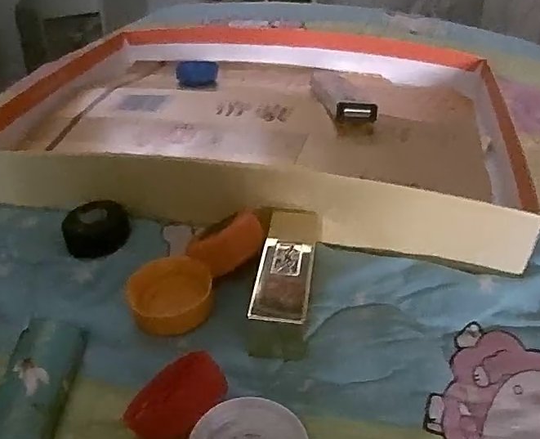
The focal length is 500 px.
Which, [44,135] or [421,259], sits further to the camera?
[44,135]

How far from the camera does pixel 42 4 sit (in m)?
1.865

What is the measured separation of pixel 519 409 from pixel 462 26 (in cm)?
60.1

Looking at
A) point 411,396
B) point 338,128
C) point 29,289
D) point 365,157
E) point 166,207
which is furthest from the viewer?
point 338,128

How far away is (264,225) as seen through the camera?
0.203 metres

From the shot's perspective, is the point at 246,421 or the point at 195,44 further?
the point at 195,44

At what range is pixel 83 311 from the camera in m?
0.178

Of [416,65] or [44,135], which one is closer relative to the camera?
[44,135]

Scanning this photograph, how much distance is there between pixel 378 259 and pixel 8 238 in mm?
170

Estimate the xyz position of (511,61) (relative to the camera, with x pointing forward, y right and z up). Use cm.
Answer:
(49.2, 25.9, 18.6)

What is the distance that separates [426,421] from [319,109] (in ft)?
0.717

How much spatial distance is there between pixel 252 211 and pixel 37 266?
0.313 ft

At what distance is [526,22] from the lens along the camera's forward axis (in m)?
1.246

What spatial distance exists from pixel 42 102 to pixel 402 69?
10.31 inches

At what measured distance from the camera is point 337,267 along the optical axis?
193mm

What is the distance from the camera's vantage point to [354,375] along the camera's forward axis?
0.153 meters

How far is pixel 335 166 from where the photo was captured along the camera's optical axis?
0.849 feet

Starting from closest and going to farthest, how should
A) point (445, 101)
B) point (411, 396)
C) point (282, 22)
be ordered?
point (411, 396) → point (445, 101) → point (282, 22)

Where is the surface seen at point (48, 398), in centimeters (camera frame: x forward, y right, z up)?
(13.7, -6.8, -5.2)

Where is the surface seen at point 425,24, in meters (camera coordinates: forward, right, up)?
(0.591, 0.194, 0.256)

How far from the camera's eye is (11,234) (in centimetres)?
22.3

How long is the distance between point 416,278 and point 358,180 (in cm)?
4.3

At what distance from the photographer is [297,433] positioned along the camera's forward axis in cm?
11.4
